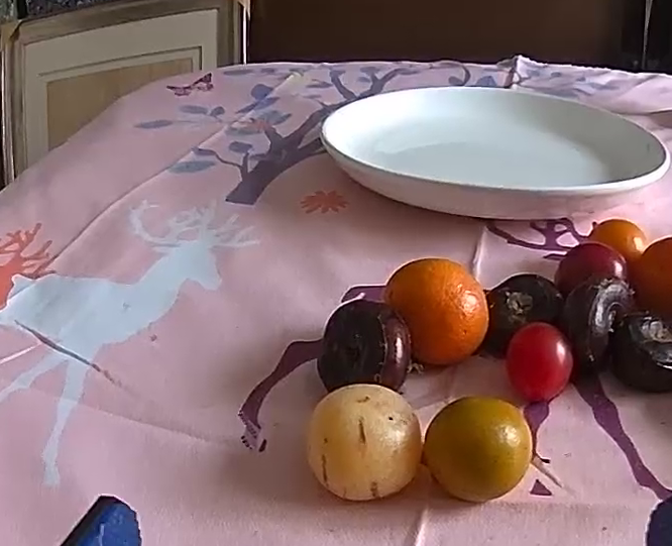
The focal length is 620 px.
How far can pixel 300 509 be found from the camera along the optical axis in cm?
20.7

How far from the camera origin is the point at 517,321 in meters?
0.269

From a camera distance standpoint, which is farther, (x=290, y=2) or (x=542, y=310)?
(x=290, y=2)

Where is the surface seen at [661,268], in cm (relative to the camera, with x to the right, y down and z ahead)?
(15.6, -0.4, 27.1)

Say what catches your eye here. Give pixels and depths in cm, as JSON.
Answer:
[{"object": "empty white plate", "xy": [494, 151], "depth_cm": 48.0}, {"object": "yellow fruit", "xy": [363, 441], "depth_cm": 19.7}]

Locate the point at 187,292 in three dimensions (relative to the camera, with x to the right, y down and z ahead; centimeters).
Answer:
(-8.2, 1.0, 33.5)

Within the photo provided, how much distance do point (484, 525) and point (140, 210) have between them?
323 mm

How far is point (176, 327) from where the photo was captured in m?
0.307

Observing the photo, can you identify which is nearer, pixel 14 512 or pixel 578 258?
pixel 14 512

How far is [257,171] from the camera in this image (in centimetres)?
47.6

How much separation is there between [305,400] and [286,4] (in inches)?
48.34

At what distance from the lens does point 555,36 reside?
1225 millimetres

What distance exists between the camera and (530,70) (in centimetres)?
72.6

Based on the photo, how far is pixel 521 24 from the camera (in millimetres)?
1229

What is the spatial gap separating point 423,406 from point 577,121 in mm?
360

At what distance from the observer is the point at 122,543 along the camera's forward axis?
0.102m

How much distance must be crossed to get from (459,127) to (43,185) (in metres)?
0.355

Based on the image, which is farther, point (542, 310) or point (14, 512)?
point (542, 310)
